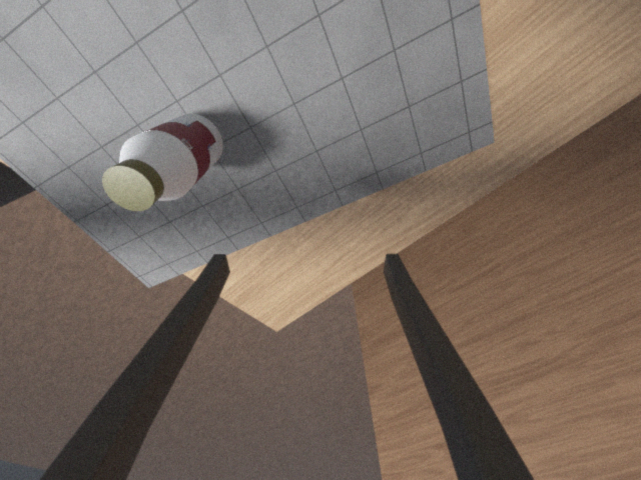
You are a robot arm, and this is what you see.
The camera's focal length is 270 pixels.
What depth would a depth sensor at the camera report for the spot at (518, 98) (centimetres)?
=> 25 cm
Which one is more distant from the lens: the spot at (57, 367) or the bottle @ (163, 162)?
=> The spot at (57, 367)
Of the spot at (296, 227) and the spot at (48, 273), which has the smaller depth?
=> The spot at (296, 227)
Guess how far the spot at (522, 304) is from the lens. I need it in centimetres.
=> 45 cm
